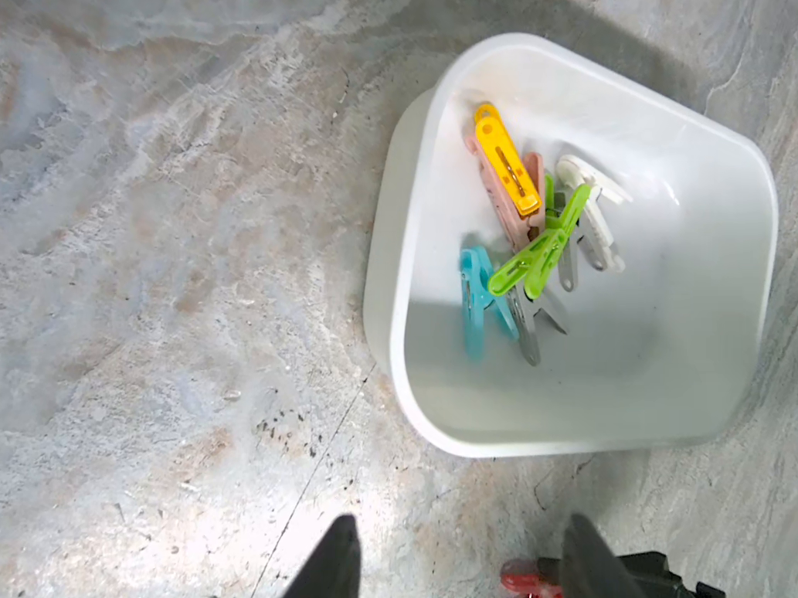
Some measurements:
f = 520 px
Question: I need to line up with the yellow plastic clothespin near 489,128. How far sideways? Tell me briefly.
Answer: Just about 0.014 meters right.

Question: How far do the fingertips need to slide left or right to match up with the white storage box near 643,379? Tell me briefly.
Answer: Just about 0.125 meters right.

Question: Which is closer to the gripper's jaws: the cream-white plastic clothespin near 576,174, or the green clothespin near 530,266? Tell me briefly.
Answer: The green clothespin is the closer one.

Question: depth from camera for the yellow plastic clothespin near 489,128
Tell me briefly.
Answer: 0.256 meters or so.

